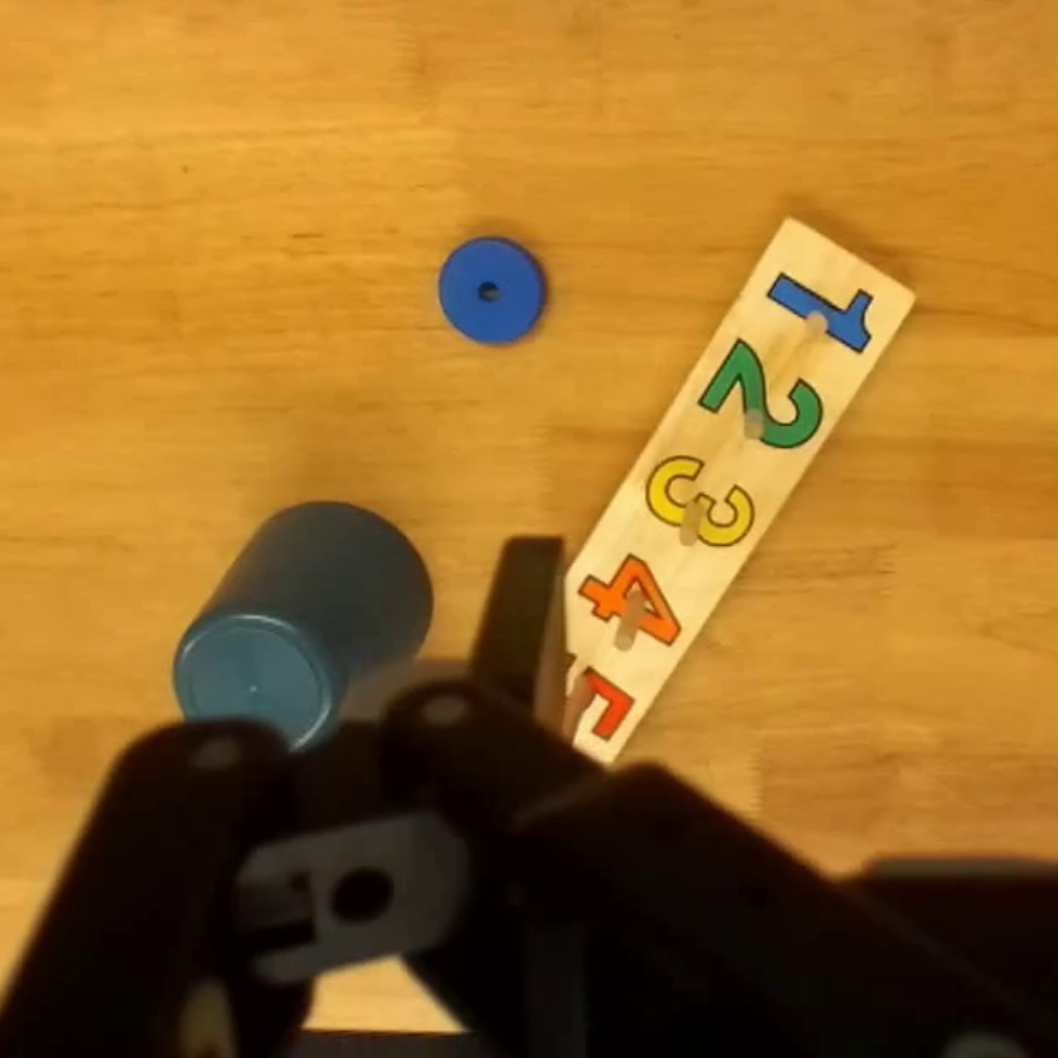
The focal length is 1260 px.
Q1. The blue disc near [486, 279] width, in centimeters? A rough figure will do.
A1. Somewhere near 4 cm.

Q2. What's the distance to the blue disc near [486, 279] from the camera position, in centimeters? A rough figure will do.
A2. About 46 cm from the camera.

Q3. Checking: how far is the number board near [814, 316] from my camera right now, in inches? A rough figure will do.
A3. Its depth is about 18 in.

